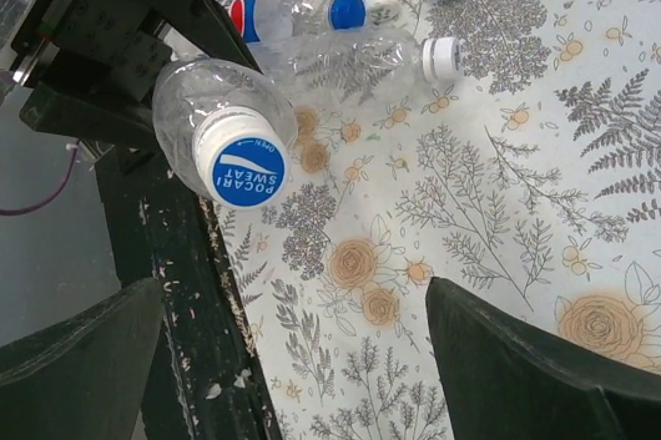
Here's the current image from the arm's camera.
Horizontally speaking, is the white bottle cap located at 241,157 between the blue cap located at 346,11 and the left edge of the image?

Yes.

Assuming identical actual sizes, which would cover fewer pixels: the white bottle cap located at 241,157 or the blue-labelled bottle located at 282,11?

The blue-labelled bottle.

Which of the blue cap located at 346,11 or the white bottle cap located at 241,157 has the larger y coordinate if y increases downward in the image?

The white bottle cap.

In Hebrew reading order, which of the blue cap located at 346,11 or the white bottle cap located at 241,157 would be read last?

The white bottle cap.

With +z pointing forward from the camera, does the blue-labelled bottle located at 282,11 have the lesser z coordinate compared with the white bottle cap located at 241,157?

No.

